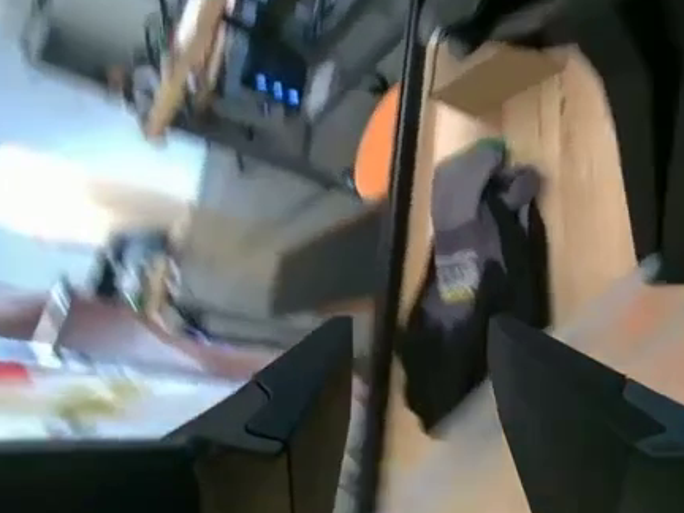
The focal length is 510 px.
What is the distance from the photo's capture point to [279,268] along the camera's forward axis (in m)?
3.26

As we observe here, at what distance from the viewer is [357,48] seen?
6.374ft

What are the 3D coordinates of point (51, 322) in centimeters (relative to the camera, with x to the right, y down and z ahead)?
(-64.0, 14.5, 117.7)

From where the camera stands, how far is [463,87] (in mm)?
421

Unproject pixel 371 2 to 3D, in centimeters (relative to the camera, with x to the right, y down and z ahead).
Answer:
(11.5, -98.5, 196.9)

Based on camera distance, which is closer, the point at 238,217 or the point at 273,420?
the point at 273,420

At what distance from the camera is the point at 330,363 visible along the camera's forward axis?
3.16 inches

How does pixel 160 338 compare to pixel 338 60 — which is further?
pixel 338 60

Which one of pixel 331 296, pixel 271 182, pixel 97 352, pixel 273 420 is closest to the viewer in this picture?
pixel 273 420

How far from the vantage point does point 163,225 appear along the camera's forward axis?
4450mm

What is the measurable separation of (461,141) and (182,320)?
2.24 metres

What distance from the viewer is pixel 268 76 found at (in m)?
3.46

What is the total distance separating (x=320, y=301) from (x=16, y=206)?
281.3 cm

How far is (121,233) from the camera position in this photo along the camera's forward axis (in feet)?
14.21

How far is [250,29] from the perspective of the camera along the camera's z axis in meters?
2.31

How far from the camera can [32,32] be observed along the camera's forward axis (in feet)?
11.93

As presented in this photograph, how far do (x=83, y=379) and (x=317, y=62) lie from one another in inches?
69.27

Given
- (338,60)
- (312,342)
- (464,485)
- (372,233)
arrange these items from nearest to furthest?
(312,342) < (464,485) < (338,60) < (372,233)

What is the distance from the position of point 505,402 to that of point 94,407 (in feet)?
3.61

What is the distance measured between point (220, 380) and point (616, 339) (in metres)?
1.00

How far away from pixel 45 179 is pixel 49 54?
95.3 cm

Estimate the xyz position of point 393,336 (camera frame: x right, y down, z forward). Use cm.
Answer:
(4.8, 7.4, 47.3)

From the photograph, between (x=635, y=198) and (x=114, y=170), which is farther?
(x=114, y=170)
